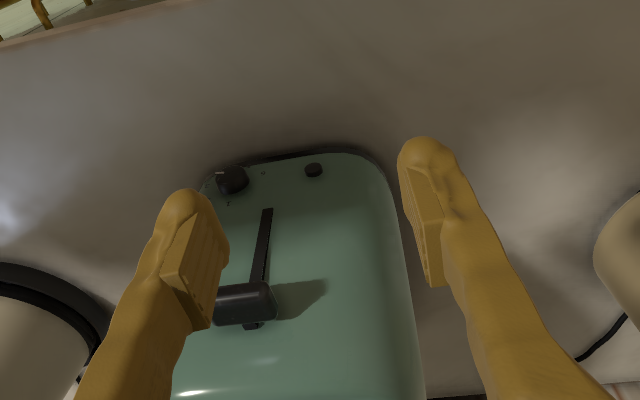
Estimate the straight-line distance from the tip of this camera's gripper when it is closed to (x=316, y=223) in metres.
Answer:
0.12

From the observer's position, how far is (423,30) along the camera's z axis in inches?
10.52

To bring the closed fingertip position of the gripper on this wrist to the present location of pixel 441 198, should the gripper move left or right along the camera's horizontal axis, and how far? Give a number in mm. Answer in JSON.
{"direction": "right", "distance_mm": 34}

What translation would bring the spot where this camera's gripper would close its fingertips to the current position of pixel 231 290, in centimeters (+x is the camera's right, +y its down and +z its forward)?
(-3.7, 4.0, 5.4)

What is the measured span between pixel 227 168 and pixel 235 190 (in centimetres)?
2.1

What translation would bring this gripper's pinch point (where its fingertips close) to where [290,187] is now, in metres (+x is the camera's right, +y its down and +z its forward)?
(-0.017, -0.010, 0.149)

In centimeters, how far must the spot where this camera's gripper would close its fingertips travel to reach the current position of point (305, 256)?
10.3

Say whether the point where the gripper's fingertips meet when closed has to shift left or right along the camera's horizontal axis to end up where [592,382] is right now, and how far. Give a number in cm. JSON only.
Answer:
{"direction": "right", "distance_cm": 4.2}

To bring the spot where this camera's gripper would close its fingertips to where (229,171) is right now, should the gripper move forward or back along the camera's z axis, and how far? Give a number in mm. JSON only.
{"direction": "forward", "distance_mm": 162}

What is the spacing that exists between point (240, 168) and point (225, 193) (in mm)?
21

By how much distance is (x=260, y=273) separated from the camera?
22.7 cm

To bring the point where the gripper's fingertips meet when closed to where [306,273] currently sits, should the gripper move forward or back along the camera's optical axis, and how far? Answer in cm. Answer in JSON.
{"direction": "forward", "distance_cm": 8.9}

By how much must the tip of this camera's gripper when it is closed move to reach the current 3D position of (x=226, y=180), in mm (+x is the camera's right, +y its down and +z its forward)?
(-62, -15, 153)

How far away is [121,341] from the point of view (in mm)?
89

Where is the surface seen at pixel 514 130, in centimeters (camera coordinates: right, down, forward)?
(14.8, -5.3, 31.2)

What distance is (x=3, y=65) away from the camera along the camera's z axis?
0.29 metres

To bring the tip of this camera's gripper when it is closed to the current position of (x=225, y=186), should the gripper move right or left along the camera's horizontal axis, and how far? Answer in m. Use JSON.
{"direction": "left", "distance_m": 0.063}

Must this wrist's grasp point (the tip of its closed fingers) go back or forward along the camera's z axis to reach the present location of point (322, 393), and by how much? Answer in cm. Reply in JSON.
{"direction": "forward", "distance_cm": 5.0}

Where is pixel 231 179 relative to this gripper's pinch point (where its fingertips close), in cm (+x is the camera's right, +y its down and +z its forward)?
(-5.8, -1.6, 15.3)

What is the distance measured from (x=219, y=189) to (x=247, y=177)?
0.071 feet
